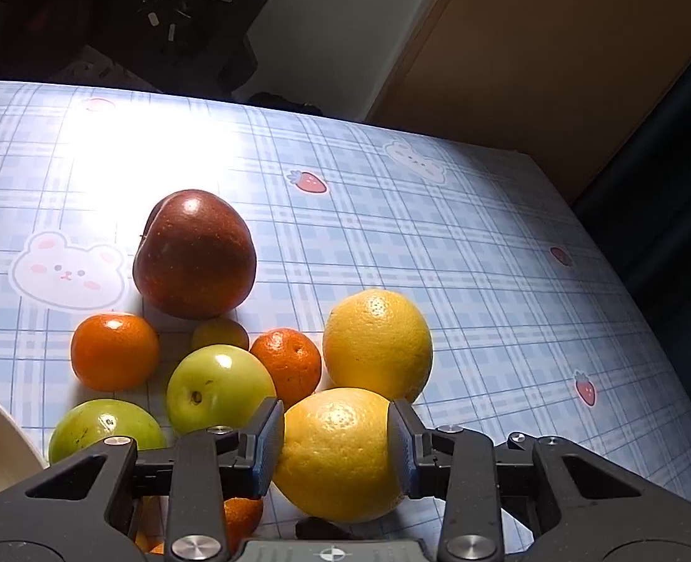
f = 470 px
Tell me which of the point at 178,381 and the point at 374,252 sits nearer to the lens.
point at 178,381
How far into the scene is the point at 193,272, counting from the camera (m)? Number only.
0.193
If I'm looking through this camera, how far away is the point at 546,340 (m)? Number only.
0.333
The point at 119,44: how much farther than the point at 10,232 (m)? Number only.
0.624
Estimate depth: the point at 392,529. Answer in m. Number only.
0.194
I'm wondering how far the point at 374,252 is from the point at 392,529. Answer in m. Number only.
0.179
